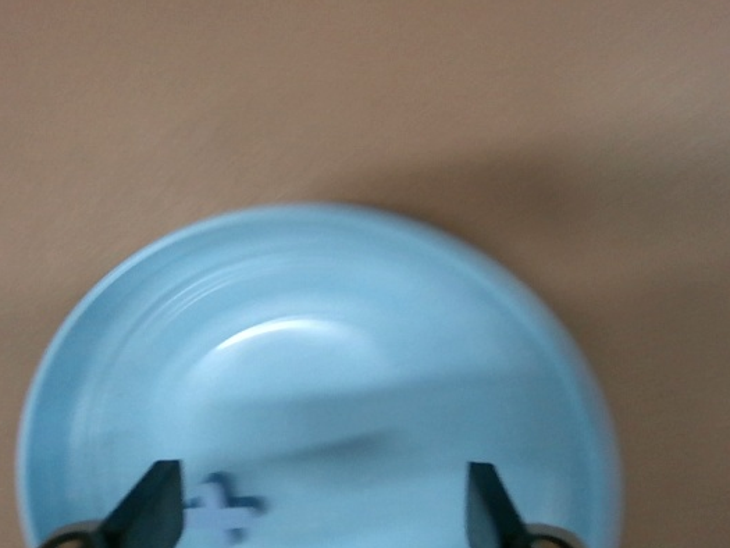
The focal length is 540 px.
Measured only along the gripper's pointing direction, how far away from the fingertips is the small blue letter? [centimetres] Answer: approx. 3.0cm
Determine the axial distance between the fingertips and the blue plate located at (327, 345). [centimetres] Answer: approx. 3.2cm
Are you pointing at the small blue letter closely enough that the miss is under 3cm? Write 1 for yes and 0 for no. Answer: 0
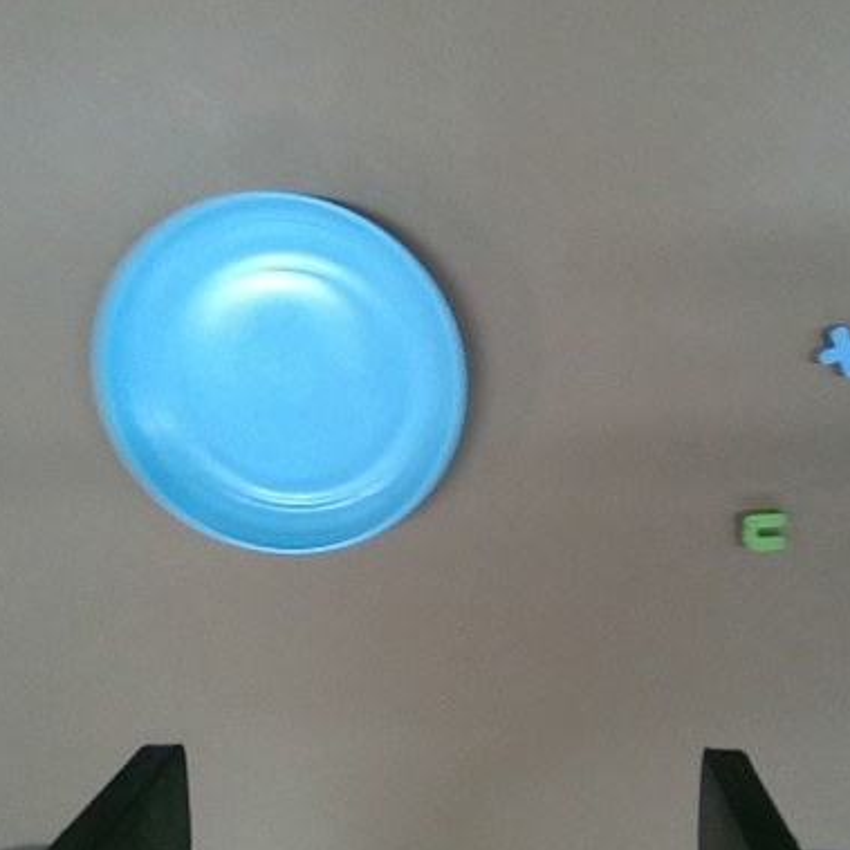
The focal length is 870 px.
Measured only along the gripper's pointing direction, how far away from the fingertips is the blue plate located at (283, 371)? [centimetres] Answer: approx. 33.5cm
